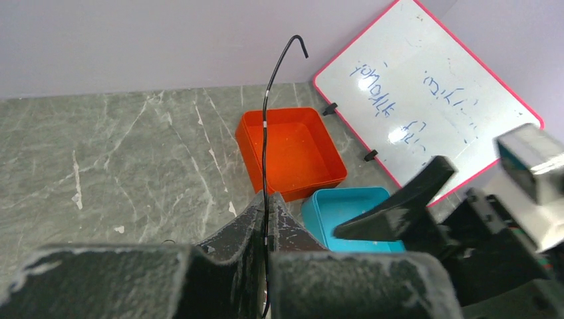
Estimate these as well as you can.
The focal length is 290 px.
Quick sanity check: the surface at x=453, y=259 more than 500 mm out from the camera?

no

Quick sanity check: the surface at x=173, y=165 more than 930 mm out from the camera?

no

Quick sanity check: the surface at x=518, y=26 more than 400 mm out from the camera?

yes

